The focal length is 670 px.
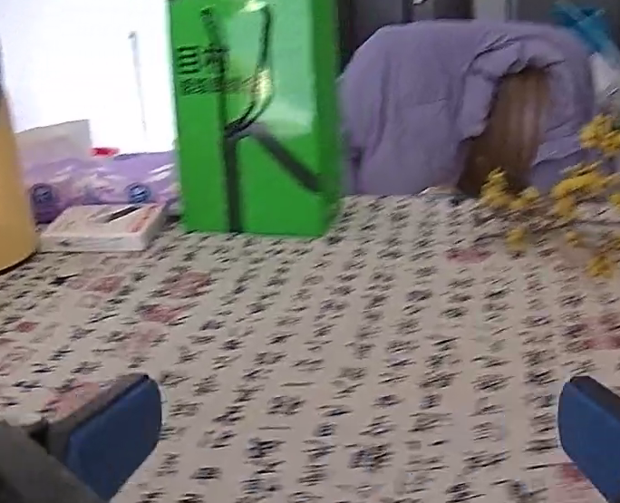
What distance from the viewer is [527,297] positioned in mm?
585

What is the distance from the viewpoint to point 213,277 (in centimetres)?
66.6

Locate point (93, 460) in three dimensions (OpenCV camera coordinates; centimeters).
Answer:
(-3.6, 3.5, 10.5)

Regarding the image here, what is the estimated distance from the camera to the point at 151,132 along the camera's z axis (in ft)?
10.132

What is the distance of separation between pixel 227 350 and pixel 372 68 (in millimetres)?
949

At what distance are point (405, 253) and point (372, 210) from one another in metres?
0.135

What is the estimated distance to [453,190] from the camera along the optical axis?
134.4 cm

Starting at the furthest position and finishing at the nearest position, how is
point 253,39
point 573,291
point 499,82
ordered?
point 499,82 > point 253,39 > point 573,291

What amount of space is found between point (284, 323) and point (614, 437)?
0.474 metres

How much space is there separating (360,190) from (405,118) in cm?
17.9

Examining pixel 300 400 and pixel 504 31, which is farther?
pixel 504 31

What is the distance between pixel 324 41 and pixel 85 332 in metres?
0.387

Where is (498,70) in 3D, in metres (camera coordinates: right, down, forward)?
(0.370, -0.357, 1.262)

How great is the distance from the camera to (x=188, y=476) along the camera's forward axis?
0.399 meters

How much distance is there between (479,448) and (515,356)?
0.372ft

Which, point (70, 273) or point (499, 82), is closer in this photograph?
point (70, 273)

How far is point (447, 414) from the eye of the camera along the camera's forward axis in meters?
0.441

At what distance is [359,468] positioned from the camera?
397 millimetres

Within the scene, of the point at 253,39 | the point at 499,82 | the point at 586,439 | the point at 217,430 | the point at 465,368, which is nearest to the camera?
the point at 586,439

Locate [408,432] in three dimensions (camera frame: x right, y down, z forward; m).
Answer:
(0.063, 0.118, 0.426)

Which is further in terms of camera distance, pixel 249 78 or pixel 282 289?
pixel 249 78

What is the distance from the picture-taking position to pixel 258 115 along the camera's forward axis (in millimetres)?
717

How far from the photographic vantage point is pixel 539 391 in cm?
45.2
